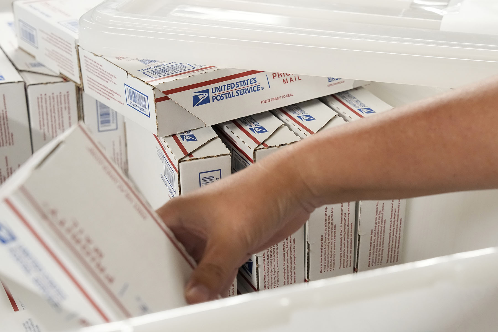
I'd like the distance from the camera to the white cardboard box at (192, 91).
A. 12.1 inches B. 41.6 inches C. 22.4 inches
C
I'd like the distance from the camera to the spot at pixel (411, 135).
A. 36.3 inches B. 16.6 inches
B
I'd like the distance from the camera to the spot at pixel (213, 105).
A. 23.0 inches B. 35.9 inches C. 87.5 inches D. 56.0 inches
A
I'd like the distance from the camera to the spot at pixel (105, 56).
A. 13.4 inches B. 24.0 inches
B
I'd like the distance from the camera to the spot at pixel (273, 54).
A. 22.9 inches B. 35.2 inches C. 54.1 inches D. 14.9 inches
A
